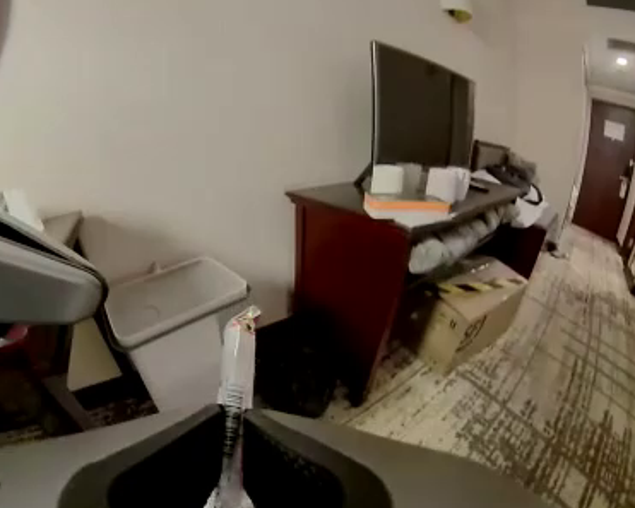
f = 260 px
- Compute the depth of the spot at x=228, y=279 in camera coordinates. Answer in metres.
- Close to 0.610 m.
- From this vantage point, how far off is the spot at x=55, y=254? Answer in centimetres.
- The spot at x=55, y=254 sits about 7.7 cm away.
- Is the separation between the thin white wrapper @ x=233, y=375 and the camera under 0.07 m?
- nope
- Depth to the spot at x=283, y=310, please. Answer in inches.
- The camera is 42.9 in from the spot at x=283, y=310.
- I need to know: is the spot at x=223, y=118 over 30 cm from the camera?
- yep
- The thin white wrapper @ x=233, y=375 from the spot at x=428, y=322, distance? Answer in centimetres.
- Straight line: 109.7 cm.
